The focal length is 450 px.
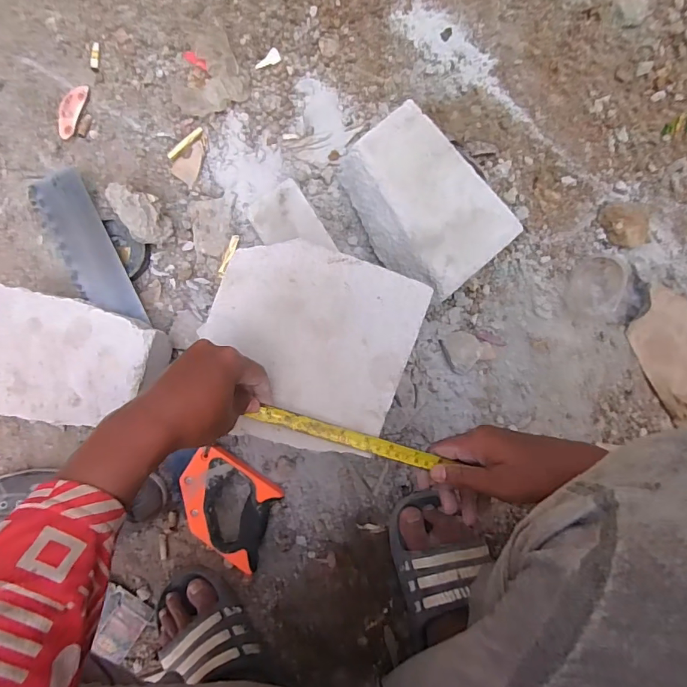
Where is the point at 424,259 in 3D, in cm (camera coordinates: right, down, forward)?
(8.7, -9.0, 52.2)

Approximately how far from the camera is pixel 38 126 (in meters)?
0.598

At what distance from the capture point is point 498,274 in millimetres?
615

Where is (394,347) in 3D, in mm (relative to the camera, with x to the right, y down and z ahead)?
(47, 6, 448)

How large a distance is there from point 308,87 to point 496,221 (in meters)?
0.306

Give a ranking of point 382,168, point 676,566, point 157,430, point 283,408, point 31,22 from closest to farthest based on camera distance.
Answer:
1. point 676,566
2. point 157,430
3. point 283,408
4. point 382,168
5. point 31,22

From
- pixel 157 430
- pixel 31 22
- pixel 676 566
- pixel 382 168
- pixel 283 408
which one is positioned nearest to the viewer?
pixel 676 566

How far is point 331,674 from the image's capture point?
1.839 ft

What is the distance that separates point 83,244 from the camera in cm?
55.9

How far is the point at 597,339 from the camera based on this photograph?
618 mm

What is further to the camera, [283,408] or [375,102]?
[375,102]

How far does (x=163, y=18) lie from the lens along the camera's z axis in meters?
0.612

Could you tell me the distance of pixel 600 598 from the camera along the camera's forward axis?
206mm

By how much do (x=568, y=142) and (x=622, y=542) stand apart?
0.584 m

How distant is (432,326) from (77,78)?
581 mm

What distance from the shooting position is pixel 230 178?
60.5cm

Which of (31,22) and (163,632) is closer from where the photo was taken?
(163,632)

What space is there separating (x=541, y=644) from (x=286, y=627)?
17.49 inches

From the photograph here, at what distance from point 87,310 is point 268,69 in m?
0.393

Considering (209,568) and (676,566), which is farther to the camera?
(209,568)

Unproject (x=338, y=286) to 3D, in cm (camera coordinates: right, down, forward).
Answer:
(-0.7, -5.4, 45.1)

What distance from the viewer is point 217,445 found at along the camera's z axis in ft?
1.878

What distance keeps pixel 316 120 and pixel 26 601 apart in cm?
59.9
